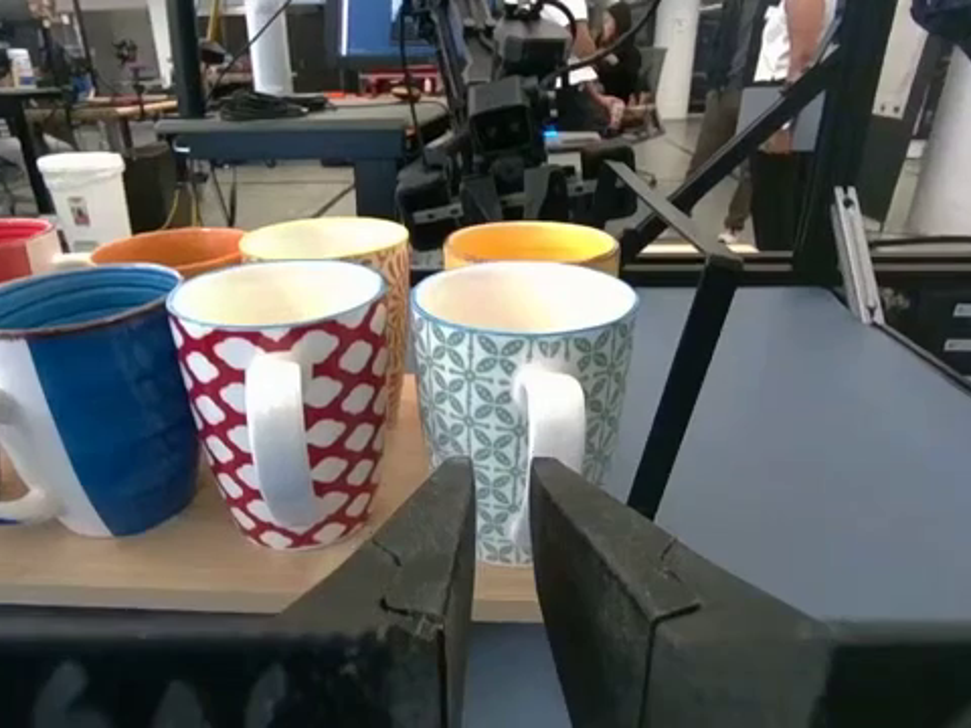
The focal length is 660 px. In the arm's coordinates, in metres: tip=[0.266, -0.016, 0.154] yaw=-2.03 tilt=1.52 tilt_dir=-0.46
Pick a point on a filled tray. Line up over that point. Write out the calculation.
Filled tray: pixel (94, 563)
Going straight down, the gripper lands: below the image
Offset right in the image ≈ -0.162 m
Offset up in the image ≈ 0.131 m
Image right, in the arm's axes = (cos(yaw), sin(yaw)) = (cos(-2.03), sin(-2.03)) = (-0.443, -0.896)
Image up, in the arm's axes = (-sin(yaw), cos(yaw)) = (0.896, -0.443)
Move = offset right × image right + offset up × image up = -0.162 × (-0.443, -0.896) + 0.131 × (0.896, -0.443) = (0.189, 0.087) m
Goal = tip + move = (0.266, -0.016) + (0.189, 0.087) = (0.455, 0.071) m
Length of the move = √(0.189² + 0.087²) = 0.208 m
Lined up to begin with (within 0.02 m)? 0.208 ≥ 0.02, so no
